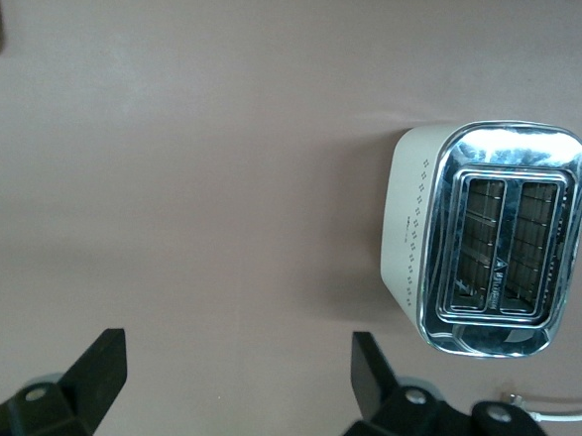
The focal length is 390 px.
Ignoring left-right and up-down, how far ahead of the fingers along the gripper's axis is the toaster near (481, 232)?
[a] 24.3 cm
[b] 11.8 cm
a
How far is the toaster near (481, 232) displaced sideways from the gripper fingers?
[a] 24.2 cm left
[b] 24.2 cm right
b
